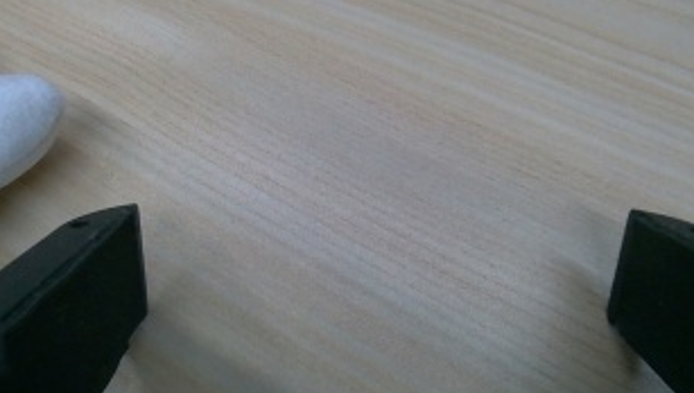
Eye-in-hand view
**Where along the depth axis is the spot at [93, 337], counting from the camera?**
Roughly 2.7 in

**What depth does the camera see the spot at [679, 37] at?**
Roughly 5.3 in

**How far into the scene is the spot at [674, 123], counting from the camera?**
Roughly 4.8 in

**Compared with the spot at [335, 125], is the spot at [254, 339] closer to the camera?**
Yes

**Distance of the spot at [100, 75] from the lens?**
Roughly 4.8 in

